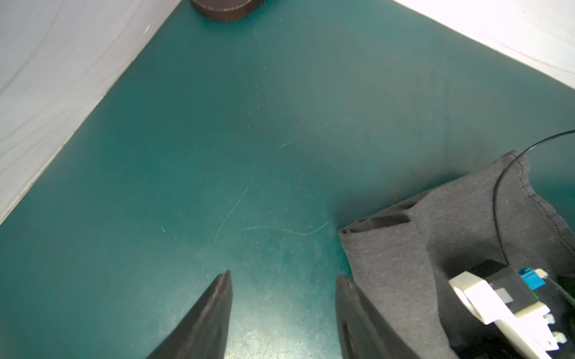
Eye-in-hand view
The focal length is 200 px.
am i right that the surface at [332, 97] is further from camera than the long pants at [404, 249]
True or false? true
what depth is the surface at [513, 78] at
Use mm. 318 millimetres
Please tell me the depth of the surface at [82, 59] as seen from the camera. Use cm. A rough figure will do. 27 centimetres
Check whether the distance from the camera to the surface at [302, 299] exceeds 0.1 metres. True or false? true
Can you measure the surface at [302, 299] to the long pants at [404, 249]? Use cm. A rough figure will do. 12 centimetres
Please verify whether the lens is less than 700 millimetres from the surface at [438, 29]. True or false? true
